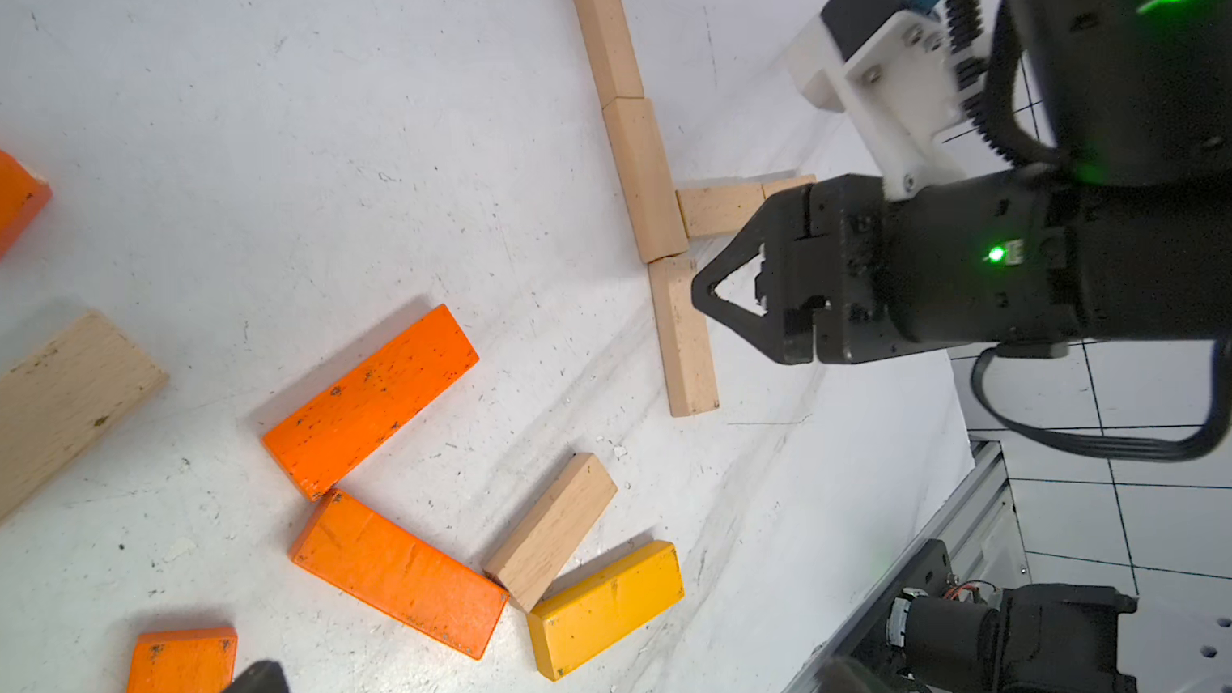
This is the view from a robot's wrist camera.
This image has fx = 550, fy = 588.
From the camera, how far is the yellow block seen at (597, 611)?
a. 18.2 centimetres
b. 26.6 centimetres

b

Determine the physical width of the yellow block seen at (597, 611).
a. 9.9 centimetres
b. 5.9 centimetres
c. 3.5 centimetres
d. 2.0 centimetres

c

